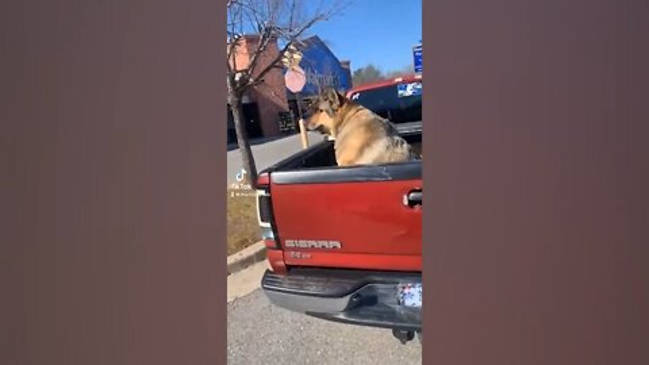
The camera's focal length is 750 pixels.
Operator: Estimate the camera's range to the red pickup truck. (Unit: feet) Answer in JSON.
Robot: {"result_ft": 13.8}
Operator: distance camera the truck bed
(Unit: feet) Answer in JSON.
Robot: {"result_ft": 13.7}
